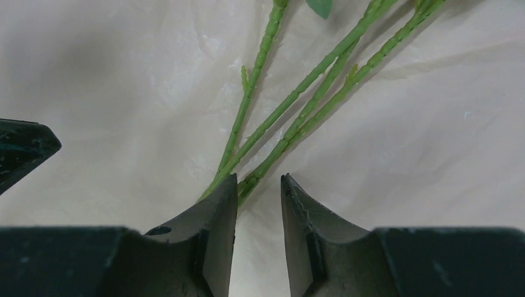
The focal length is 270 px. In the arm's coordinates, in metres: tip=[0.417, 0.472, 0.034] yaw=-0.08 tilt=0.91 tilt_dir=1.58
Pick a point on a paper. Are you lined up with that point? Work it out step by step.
Paper: pixel (121, 68)
Where the gripper would land if lowered vertically: (260, 177)
Error right in the picture ≈ -0.092 m
Error up in the picture ≈ 0.070 m
Picture right, in the arm's axes = (cos(yaw), sin(yaw)) = (cos(-0.08), sin(-0.08)) = (0.997, -0.080)
Picture up, in the arm's axes = (-sin(yaw), cos(yaw)) = (0.080, 0.997)
Move = error right · picture right + error up · picture up = -0.092 · (0.997, -0.080) + 0.070 · (0.080, 0.997) = (-0.086, 0.077) m
Target = tip + move = (0.417, 0.472) + (-0.086, 0.077) = (0.331, 0.549) m
Length of the move = √((-0.086)² + 0.077²) = 0.115 m
Lined up (within 0.02 m)? 0.115 ≥ 0.02, so no
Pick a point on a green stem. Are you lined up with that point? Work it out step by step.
Green stem: pixel (421, 15)
Where the gripper would land if lowered vertically: (260, 177)
Error right in the picture ≈ 0.088 m
Error up in the picture ≈ 0.088 m
Picture right, in the arm's axes = (cos(yaw), sin(yaw)) = (cos(-0.08), sin(-0.08)) = (0.997, -0.080)
Picture up, in the arm's axes = (-sin(yaw), cos(yaw)) = (0.080, 0.997)
Move = error right · picture right + error up · picture up = 0.088 · (0.997, -0.080) + 0.088 · (0.080, 0.997) = (0.095, 0.081) m
Target = tip + move = (0.417, 0.472) + (0.095, 0.081) = (0.512, 0.553) m
Length of the move = √(0.095² + 0.081²) = 0.125 m
Lined up (within 0.02 m)? 0.125 ≥ 0.02, so no
